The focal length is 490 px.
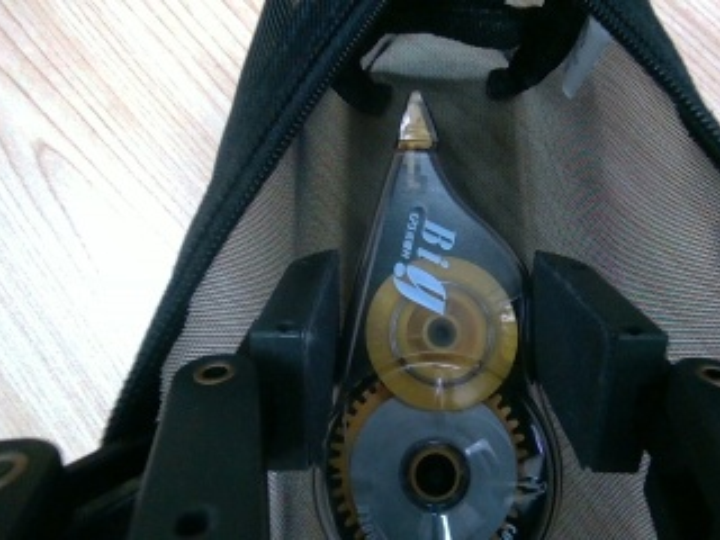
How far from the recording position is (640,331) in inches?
2.72

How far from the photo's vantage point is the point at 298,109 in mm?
75

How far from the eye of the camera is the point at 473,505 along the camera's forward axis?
0.280ft

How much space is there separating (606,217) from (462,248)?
0.235ft

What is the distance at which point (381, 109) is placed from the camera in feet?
0.491

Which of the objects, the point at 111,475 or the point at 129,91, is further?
the point at 129,91

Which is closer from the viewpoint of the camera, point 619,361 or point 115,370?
point 619,361

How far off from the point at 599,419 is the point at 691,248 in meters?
0.096

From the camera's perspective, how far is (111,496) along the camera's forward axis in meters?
0.064

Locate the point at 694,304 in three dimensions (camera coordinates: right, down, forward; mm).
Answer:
(97, 10, 137)

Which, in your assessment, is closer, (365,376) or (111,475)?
(111,475)

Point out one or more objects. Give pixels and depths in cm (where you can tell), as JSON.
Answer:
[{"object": "correction tape", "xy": [435, 338], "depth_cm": 9.2}, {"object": "open mesh pencil pouch", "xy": [653, 226]}]

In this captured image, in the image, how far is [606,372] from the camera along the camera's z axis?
0.070 meters

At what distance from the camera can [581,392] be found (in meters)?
0.076

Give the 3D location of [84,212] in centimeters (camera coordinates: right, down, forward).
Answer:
(-8.2, -1.7, 15.1)

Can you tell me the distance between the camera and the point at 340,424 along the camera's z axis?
0.294 feet

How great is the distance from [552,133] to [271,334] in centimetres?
11.5

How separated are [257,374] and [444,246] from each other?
45 mm
